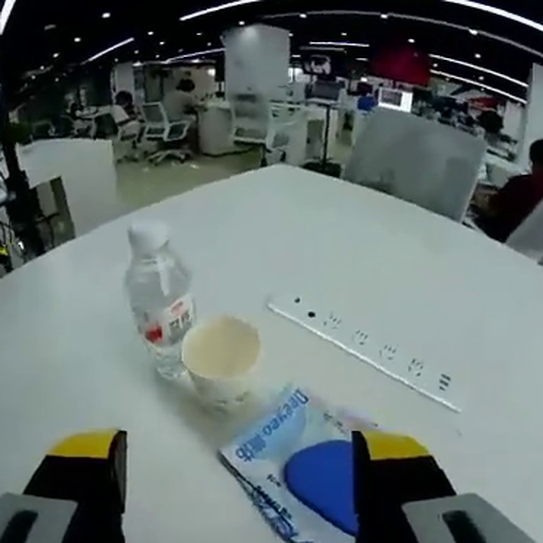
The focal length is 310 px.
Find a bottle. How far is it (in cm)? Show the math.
Pixel: (156, 275)
Edge pixels: (130, 303), (191, 294)
Size in pixels = √((191 − 130)² + (303 − 294)²) = 62 px
Real size ≈ 5.7 cm
Depth = focal length × real size / size in pixels = 310 × 5.7 / 62 = 28.5 cm
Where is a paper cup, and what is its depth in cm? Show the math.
Pixel: (222, 348)
Edge pixels: (209, 405), (227, 316)
Size in pixels = √((227 − 209)² + (405 − 316)²) = 91 px
Real size ≈ 8.7 cm
Depth = focal length × real size / size in pixels = 310 × 8.7 / 91 = 29.6 cm
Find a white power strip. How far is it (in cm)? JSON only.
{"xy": [396, 360], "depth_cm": 34.7}
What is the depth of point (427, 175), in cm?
76.5
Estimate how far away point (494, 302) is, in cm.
42.3
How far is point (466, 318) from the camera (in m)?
0.397
